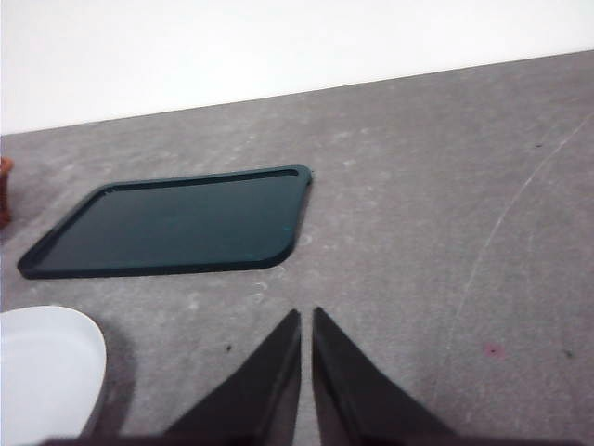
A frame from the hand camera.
closer to camera: pixel (326, 264) or pixel (226, 365)? Answer: pixel (226, 365)
Pixel (558, 130) nearer to the lens than pixel (459, 20)? Yes or no? Answer: Yes
How far back from the lens is pixel (225, 424)? In m, please. No need to be exact. Leave out the unit. Answer: 0.07
How far into the scene is pixel (264, 59), counting from the camera? In m, please. No need to be exact. Leave out the unit. Answer: 0.68
